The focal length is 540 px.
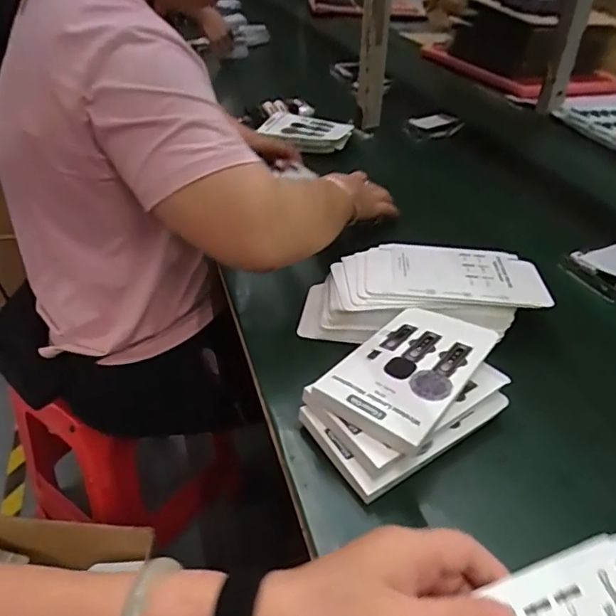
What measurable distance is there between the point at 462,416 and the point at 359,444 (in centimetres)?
10.0

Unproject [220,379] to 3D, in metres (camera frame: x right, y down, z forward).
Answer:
(-0.135, 0.110, 0.834)

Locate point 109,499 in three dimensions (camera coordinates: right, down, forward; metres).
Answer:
(-0.407, 0.392, 1.109)

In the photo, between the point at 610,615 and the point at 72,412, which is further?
the point at 72,412

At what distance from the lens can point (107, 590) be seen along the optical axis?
282 millimetres

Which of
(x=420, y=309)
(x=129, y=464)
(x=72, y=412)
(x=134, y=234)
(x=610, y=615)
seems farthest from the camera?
(x=129, y=464)

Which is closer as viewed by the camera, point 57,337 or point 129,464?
point 57,337

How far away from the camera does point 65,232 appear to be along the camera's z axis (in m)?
0.660

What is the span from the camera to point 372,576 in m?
0.275

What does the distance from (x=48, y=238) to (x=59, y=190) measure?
9.4 cm

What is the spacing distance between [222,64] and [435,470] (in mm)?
1526

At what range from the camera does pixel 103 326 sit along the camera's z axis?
728 millimetres

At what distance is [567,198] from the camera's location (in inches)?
49.56

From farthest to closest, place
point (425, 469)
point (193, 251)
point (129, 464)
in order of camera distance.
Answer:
point (129, 464), point (193, 251), point (425, 469)

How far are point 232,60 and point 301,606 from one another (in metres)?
1.689

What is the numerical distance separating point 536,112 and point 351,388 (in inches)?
43.22

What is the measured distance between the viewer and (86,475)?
102.9cm

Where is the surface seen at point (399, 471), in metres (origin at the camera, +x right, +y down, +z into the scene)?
(0.076, 0.135, 0.448)

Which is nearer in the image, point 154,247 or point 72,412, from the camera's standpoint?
point 154,247

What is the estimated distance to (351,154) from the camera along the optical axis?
106.2 centimetres

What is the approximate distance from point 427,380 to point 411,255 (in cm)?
22.4

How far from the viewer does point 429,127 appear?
1.161m

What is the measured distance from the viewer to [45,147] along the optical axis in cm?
54.6
